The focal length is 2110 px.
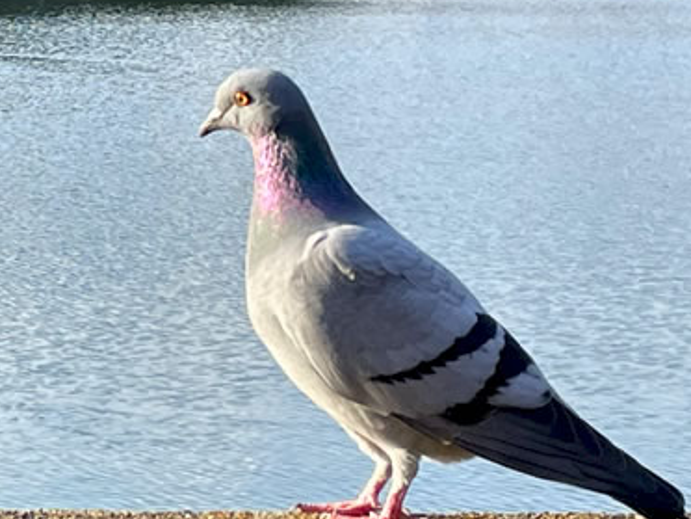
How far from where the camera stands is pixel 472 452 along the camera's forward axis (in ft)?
7.91

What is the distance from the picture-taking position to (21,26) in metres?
20.4

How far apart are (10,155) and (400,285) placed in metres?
8.56

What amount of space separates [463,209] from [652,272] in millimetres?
1642

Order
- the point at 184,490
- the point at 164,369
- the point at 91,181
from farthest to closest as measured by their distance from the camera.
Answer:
the point at 91,181 > the point at 164,369 > the point at 184,490

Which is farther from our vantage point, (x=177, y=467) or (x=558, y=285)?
(x=558, y=285)

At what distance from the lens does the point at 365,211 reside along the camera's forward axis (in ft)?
8.38

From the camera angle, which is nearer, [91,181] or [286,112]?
[286,112]

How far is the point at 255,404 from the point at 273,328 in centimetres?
315

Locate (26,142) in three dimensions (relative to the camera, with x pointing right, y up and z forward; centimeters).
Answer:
(-170, 62, 1132)

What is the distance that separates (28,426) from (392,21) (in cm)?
1615

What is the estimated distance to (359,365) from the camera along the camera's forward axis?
7.83 feet

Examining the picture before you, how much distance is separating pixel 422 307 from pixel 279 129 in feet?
0.96

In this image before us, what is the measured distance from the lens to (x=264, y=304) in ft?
8.12

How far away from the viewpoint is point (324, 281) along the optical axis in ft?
7.86

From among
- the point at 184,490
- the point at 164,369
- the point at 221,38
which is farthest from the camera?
the point at 221,38

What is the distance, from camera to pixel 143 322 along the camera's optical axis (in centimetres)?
654

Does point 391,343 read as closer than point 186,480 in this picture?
Yes

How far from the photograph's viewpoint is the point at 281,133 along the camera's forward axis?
2507 millimetres

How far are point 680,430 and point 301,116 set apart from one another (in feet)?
9.75

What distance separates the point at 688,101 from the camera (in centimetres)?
1355

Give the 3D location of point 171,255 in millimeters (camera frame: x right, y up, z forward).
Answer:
(-639, 14, 7788)

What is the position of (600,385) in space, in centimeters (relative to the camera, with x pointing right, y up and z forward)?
(70, -35, 574)
